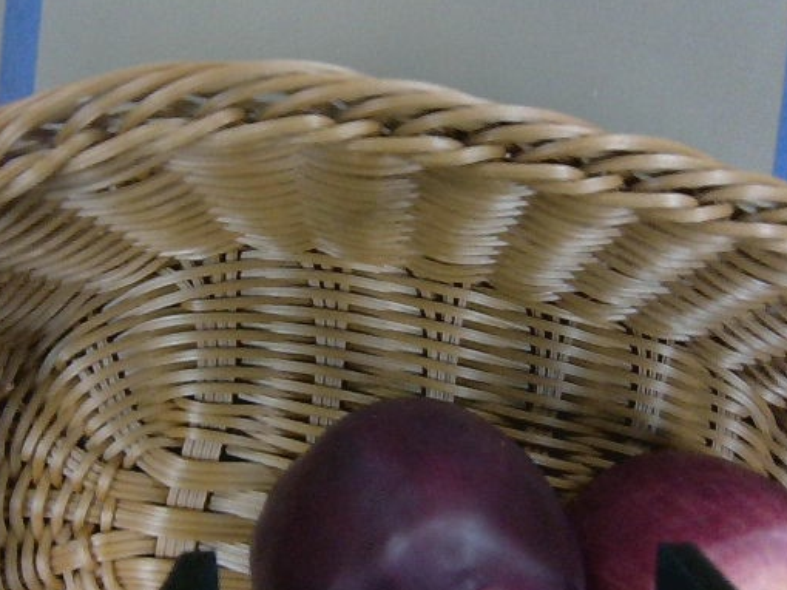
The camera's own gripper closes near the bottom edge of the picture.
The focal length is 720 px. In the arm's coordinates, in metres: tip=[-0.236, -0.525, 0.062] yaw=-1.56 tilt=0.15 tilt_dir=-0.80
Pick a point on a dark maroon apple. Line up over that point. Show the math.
Dark maroon apple: pixel (415, 550)
Going straight down, the gripper lands at: (432, 562)
Gap right in the image ≈ -0.006 m
Gap up in the image ≈ 0.009 m
Image right, in the arm's axes = (cos(yaw), sin(yaw)) = (cos(-1.56), sin(-1.56)) = (0.011, -1.000)
Image up, in the arm's axes = (-sin(yaw), cos(yaw)) = (1.000, 0.011)
Move = gap right × image right + gap up × image up = -0.006 × (0.011, -1.000) + 0.009 × (1.000, 0.011) = (0.009, 0.006) m
New position = tip + move = (-0.236, -0.525) + (0.009, 0.006) = (-0.227, -0.519) m
Distance to move = √(0.009² + 0.006²) = 0.011 m
Already lined up (within 0.02 m)? 0.011 < 0.02, so yes
